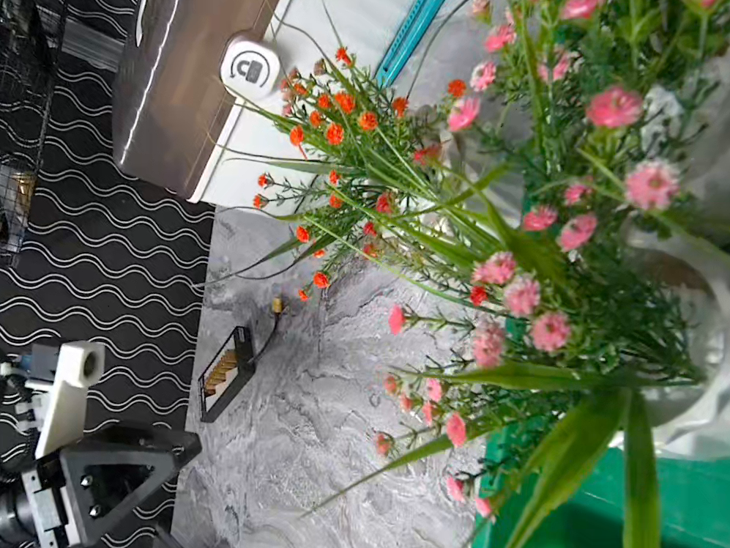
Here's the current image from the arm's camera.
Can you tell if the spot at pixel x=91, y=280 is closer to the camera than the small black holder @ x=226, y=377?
no
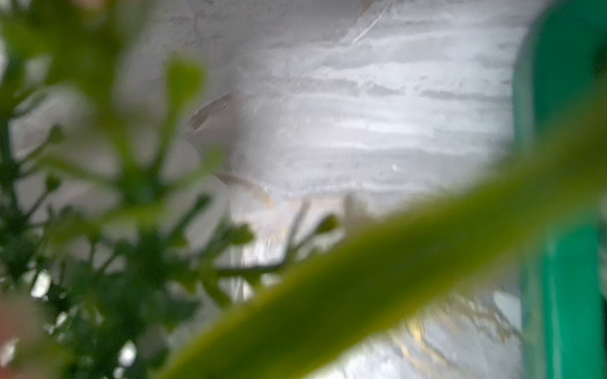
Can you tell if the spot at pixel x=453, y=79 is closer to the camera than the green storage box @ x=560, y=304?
no
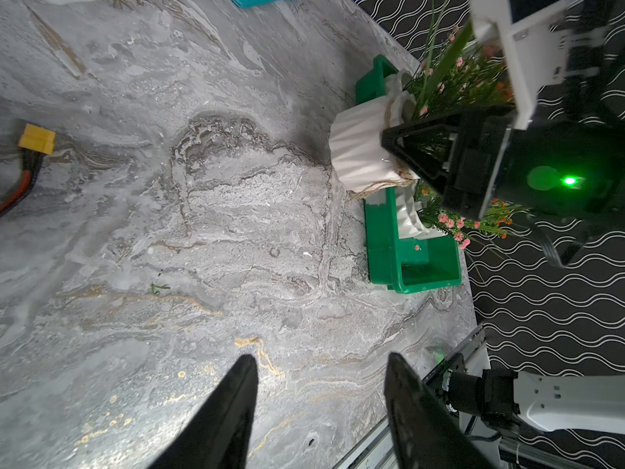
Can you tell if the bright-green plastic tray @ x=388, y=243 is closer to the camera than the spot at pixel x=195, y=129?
no
